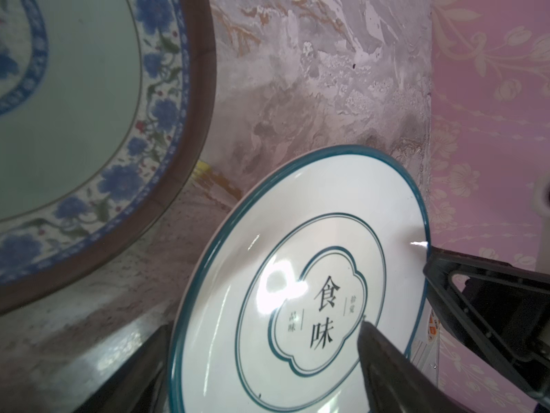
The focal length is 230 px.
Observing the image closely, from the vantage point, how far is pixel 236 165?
12.5 cm

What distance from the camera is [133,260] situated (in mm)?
97

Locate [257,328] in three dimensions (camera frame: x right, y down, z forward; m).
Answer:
(-0.009, 0.059, 0.120)

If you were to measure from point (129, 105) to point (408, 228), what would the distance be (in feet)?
0.611

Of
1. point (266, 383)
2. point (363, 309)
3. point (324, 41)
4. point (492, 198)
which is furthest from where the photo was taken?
point (492, 198)

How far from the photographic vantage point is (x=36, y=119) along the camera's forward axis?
0.229 feet

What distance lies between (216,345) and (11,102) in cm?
10.5

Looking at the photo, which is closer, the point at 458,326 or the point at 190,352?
the point at 190,352

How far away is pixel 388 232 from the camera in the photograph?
16.7 cm

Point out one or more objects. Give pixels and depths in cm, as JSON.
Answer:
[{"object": "white dark-rimmed plate", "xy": [296, 286], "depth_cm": 13.8}]

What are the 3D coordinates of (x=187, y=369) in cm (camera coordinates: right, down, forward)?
(-3.4, 5.9, 9.0)

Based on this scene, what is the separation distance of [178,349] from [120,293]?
34mm

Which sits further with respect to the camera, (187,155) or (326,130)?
(326,130)

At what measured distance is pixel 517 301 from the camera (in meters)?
0.158

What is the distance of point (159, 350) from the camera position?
0.080 metres

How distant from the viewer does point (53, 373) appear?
8.4 cm

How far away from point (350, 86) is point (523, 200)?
0.332 meters

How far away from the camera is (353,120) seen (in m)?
0.193
